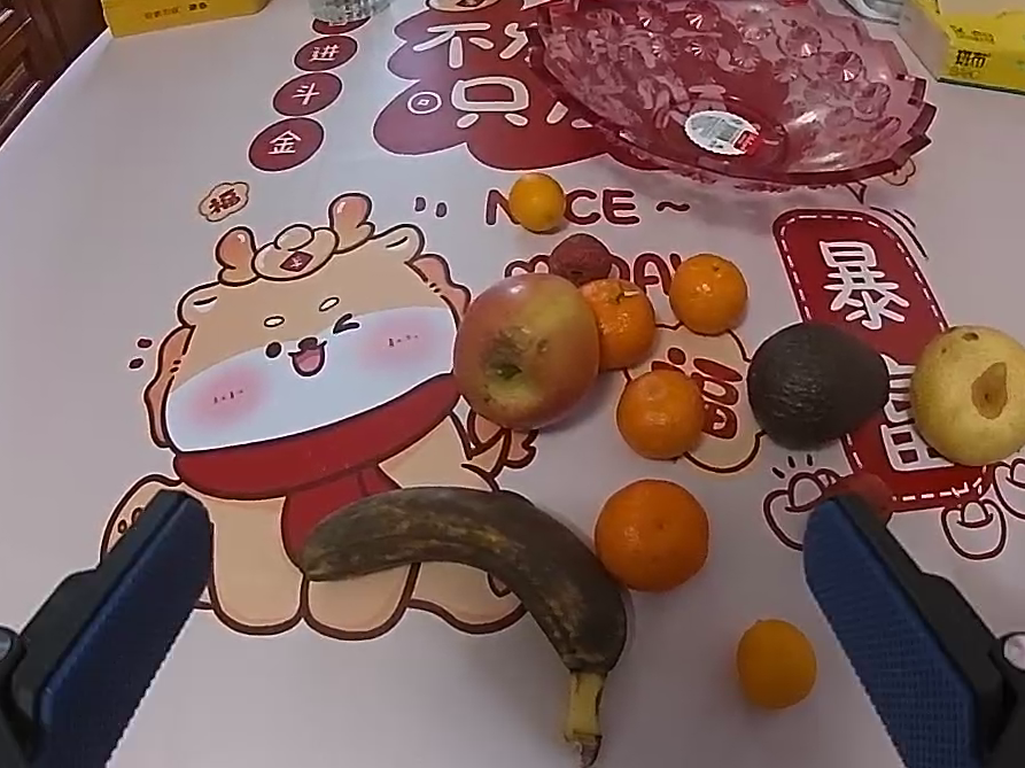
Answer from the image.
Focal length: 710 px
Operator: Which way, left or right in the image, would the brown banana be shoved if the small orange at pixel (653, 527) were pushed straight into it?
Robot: left
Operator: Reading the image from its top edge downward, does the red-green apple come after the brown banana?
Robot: no
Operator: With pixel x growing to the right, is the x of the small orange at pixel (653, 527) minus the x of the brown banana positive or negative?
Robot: positive
